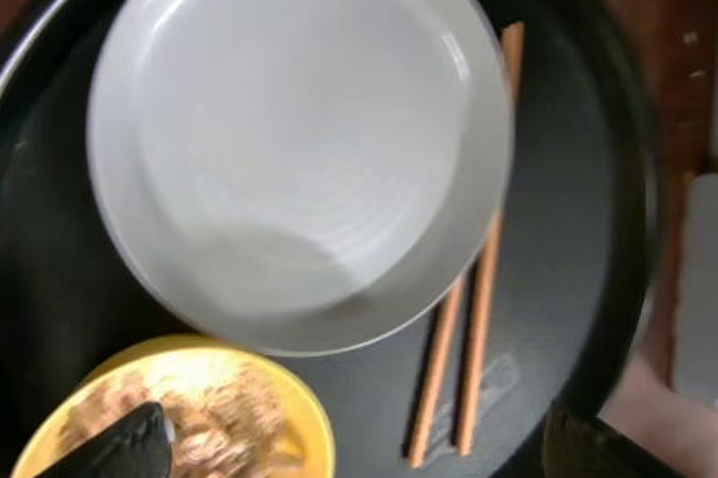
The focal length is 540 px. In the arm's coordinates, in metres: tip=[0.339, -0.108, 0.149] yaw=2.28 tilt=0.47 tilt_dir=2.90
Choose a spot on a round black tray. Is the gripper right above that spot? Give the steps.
Round black tray: at (43, 304)
Spot straight below the gripper: (223, 254)
Error right in the picture ≈ -0.072 m
Error up in the picture ≈ -0.016 m
Picture right, in the arm's axes = (cos(yaw), sin(yaw)) = (cos(2.28), sin(2.28)) = (-0.651, 0.759)
Picture up, in the arm's axes = (-sin(yaw), cos(yaw)) = (-0.759, -0.651)
Move = error right × picture right + error up × picture up = -0.072 × (-0.651, 0.759) + (-0.016) × (-0.759, -0.651) = (0.059, -0.044) m
Target = tip + move = (0.339, -0.108) + (0.059, -0.044) = (0.398, -0.152) m
Length of the move = √(0.059² + (-0.044)²) = 0.074 m
Lined up (within 0.02 m)? 0.074 ≥ 0.02, so no
